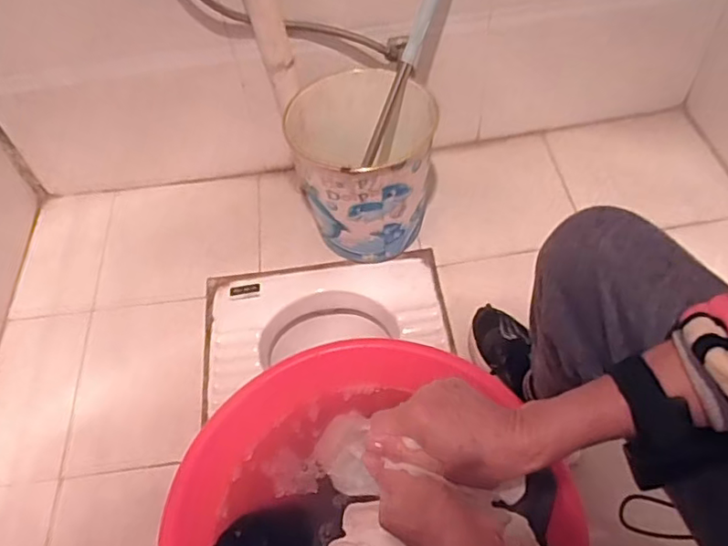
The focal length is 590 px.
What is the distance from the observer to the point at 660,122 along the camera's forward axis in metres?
1.297

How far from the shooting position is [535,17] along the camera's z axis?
1.120m

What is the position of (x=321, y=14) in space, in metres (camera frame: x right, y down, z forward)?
(-0.074, -0.457, 1.040)

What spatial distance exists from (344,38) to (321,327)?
0.535 metres

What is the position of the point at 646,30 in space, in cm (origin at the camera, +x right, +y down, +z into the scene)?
(55.4, -47.6, 115.6)

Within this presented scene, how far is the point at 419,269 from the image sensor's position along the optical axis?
1121 mm

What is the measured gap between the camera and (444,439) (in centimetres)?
42.4

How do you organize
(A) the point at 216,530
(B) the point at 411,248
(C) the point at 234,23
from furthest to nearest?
1. (B) the point at 411,248
2. (C) the point at 234,23
3. (A) the point at 216,530

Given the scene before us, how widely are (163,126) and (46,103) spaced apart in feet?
0.712

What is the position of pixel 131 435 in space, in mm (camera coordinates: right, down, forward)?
(-372, 262, 945)

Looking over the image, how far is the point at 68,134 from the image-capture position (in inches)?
47.13

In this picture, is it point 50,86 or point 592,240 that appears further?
point 50,86

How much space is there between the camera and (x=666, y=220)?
3.825ft

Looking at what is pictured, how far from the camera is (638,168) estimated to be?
1.236m

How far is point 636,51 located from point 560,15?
19.3cm

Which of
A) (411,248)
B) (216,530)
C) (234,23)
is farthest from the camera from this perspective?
(411,248)

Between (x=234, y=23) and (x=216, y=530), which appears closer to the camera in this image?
(x=216, y=530)

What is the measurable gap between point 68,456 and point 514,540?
69.4cm

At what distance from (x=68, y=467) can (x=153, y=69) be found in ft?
2.339

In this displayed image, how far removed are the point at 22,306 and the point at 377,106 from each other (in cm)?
78.0

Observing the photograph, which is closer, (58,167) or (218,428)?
(218,428)

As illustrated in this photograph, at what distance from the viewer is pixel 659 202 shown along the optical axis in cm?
118.6

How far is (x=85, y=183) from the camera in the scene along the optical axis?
1292mm
